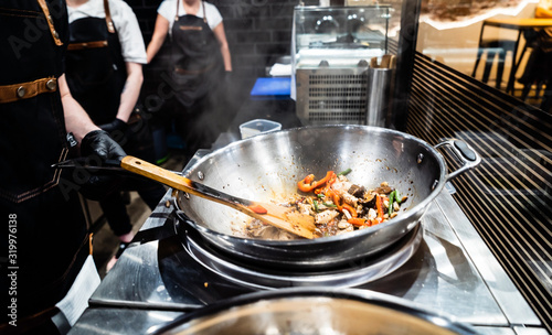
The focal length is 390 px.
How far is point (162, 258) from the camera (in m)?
0.527
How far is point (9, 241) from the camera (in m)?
0.675
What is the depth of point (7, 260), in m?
0.678
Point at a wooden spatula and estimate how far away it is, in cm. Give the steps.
Pixel: (233, 202)
Endpoints: (123, 162), (312, 228)
Apparent size = √((312 - 123)² + (228 - 162)²) = 200 px
True size ≈ 27.9 cm
Depth = focal length × true size / apparent size = 390 × 27.9 / 200 = 54.4 cm
